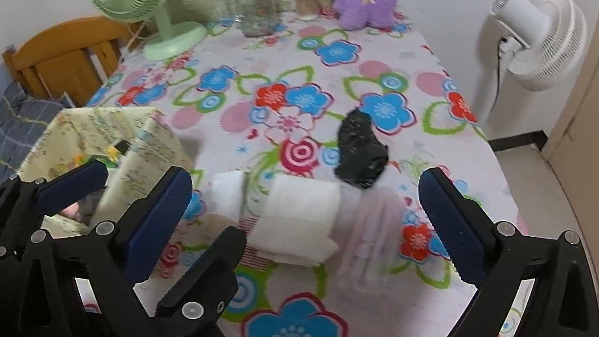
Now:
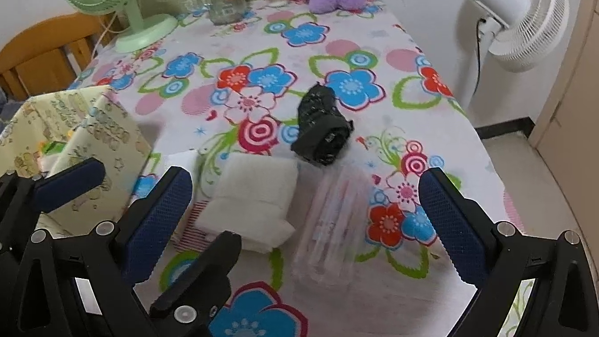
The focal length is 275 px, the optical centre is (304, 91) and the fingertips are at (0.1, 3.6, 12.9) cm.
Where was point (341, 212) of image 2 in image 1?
[380, 231]
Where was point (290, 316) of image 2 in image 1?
[332, 322]
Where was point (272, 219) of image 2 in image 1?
[318, 237]
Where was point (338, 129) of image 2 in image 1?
[380, 158]
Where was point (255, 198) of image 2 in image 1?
[301, 218]
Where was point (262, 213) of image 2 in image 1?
[308, 231]
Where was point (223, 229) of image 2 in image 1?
[272, 246]
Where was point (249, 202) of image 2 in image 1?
[295, 221]
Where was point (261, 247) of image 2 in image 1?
[308, 262]
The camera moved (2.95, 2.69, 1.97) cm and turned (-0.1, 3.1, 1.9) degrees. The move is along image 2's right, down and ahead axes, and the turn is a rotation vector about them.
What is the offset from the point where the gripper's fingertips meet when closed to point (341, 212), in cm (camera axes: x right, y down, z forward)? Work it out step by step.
Same point in image 1: (380, 231)
Lens distortion: too large to triangulate
Depth by eye ≈ 20.7 cm
Right of the camera ≈ 3.0 cm
Down from the camera ≈ 9.8 cm
From the fingertips = (right, down, depth) − fingertips = (3.0, 9.8, 20.7) − (0.1, 3.6, 12.9) = (2.9, 6.2, 7.8) cm
Between the fingers? no
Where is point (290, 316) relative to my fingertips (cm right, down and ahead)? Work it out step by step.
Same point in image 1: (332, 322)
Lens distortion: too large to triangulate
Depth by eye ≈ 14.2 cm
Right of the camera ≈ -1.0 cm
Down from the camera ≈ 15.5 cm
From the fingertips = (right, down, depth) − fingertips = (-1.0, 15.5, 14.2) − (0.1, 3.6, 12.9) = (-1.1, 11.9, 1.3) cm
Between the fingers? no
